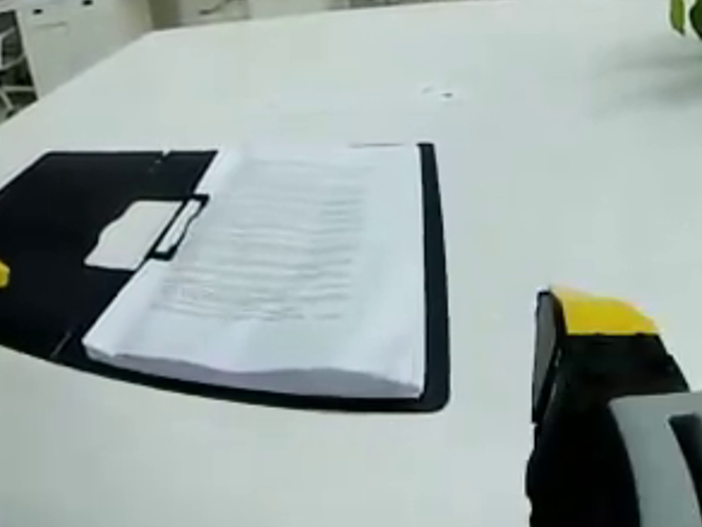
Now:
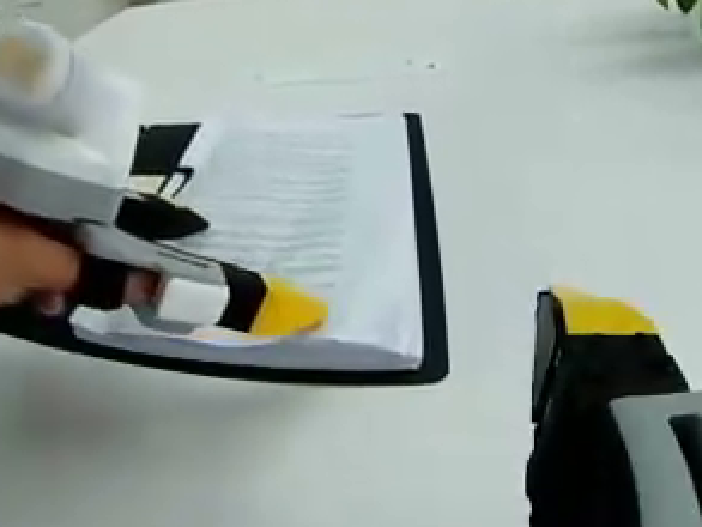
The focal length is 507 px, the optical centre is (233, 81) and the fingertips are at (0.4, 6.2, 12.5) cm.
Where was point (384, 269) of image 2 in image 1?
[391, 299]
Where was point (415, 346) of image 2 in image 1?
[417, 375]
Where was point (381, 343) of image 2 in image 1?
[385, 372]
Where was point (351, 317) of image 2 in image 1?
[356, 346]
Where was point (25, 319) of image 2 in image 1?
[37, 338]
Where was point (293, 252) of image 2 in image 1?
[302, 281]
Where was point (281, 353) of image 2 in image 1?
[287, 379]
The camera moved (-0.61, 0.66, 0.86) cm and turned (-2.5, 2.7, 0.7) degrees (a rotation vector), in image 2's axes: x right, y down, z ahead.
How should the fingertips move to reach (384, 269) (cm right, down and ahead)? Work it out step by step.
Match in image 1: (391, 299)
Lens distortion: too large to triangulate
Depth ≈ 28.7 cm
Right of the camera ≈ 9.3 cm
Down from the camera ≈ 11.6 cm
From the fingertips = (right, down, depth) - fingertips = (9.3, 11.6, 28.7) - (0.4, 6.2, 12.5) = (8.9, 5.4, 16.2) cm
Between the fingers? no
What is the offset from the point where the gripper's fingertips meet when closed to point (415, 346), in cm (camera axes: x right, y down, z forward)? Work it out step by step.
Match in image 1: (417, 375)
Lens distortion: too large to triangulate
Depth ≈ 23.0 cm
Right of the camera ≈ 9.6 cm
Down from the camera ≈ 14.1 cm
From the fingertips = (right, down, depth) - fingertips = (9.6, 14.1, 23.0) - (0.4, 6.2, 12.5) = (9.2, 7.9, 10.5) cm
Between the fingers? no
